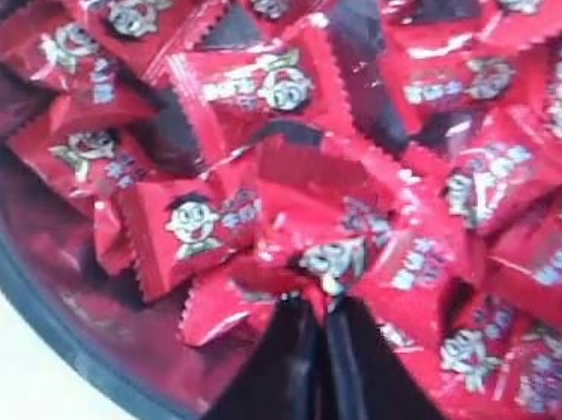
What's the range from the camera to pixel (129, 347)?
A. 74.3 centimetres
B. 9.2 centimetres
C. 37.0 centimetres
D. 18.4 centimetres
D
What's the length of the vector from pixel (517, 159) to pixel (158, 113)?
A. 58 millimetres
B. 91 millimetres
B
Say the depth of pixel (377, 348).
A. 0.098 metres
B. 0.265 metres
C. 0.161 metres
A
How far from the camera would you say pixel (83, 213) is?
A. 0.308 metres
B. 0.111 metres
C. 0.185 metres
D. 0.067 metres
C
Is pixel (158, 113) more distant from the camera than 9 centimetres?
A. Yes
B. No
A
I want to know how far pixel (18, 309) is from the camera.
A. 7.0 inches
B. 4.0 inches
A
